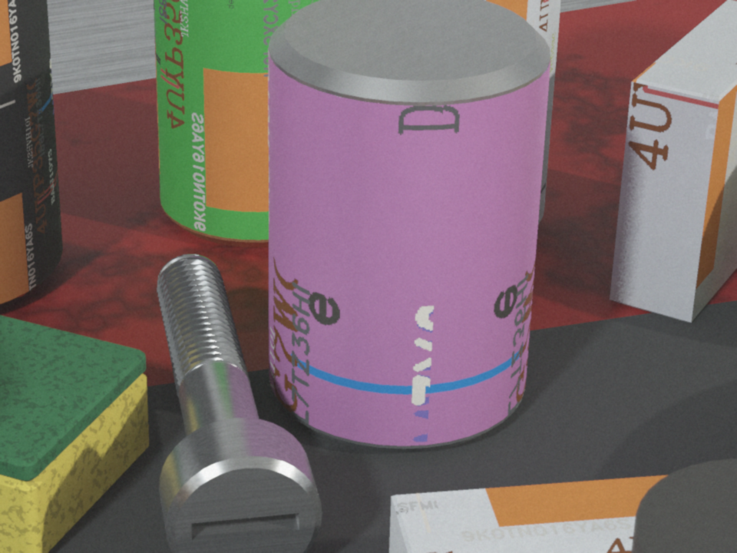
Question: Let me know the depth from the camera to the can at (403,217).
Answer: 0.460 m

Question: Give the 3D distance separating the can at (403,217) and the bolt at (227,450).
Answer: 0.076 m

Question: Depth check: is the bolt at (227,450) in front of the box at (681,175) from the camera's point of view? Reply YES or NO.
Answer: YES

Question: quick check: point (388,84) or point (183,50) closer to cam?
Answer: point (388,84)

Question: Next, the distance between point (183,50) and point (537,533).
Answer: 0.239 m

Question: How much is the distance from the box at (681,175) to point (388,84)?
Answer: 0.134 m

